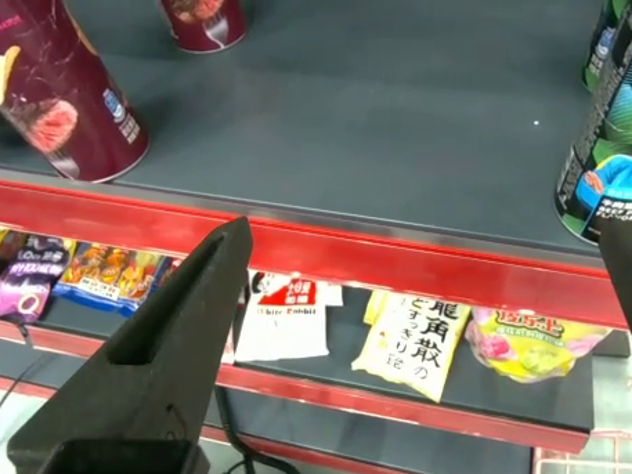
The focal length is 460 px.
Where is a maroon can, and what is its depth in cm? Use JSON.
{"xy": [22, 54], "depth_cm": 23.4}
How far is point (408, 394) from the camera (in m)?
0.64
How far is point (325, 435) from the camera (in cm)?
100.5
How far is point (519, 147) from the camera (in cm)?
30.6
